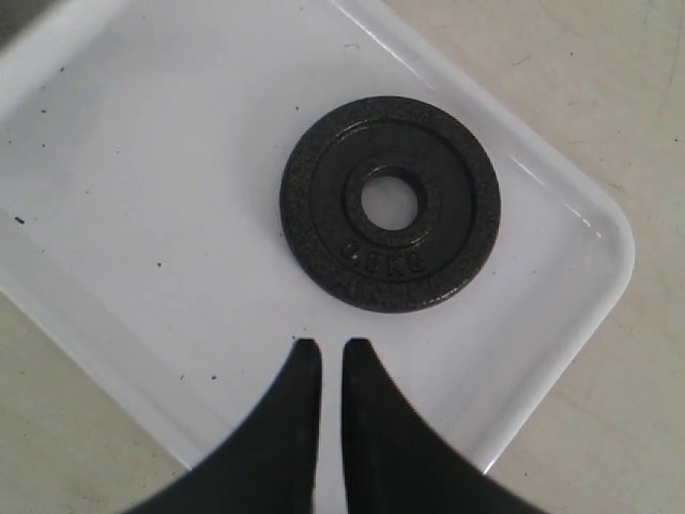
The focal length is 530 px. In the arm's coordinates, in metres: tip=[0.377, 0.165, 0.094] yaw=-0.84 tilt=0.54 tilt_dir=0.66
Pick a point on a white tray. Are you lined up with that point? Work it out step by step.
White tray: at (140, 160)
Spot straight below the gripper: (323, 354)
Gap right in the image: about -0.080 m
Gap up in the image: about 0.080 m
Image right, in the arm's axes = (cos(yaw), sin(yaw)) = (cos(-0.84), sin(-0.84)) = (0.667, -0.745)
Image up, in the arm's axes = (-sin(yaw), cos(yaw)) = (0.745, 0.667)
Move = gap right * image right + gap up * image up = -0.080 * (0.667, -0.745) + 0.080 * (0.745, 0.667) = (0.006, 0.113) m
Target = tip + move = (0.377, 0.165) + (0.006, 0.113) = (0.383, 0.278) m
Length of the move = sqrt(0.006^2 + 0.113^2) = 0.113 m
Lined up (within 0.02 m)? 0.113 >= 0.02, so no
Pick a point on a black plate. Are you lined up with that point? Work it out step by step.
Black plate: at (392, 202)
Spot straight below the gripper: (323, 354)
Gap right in the image: about 0.028 m
Gap up in the image: about 0.065 m
Image right, in the arm's axes = (cos(yaw), sin(yaw)) = (cos(-0.84), sin(-0.84)) = (0.667, -0.745)
Image up, in the arm's axes = (-sin(yaw), cos(yaw)) = (0.745, 0.667)
Move = gap right * image right + gap up * image up = 0.028 * (0.667, -0.745) + 0.065 * (0.745, 0.667) = (0.067, 0.022) m
Target = tip + move = (0.377, 0.165) + (0.067, 0.022) = (0.444, 0.187) m
Length of the move = sqrt(0.067^2 + 0.022^2) = 0.071 m
Lined up (within 0.02 m)? 0.071 >= 0.02, so no
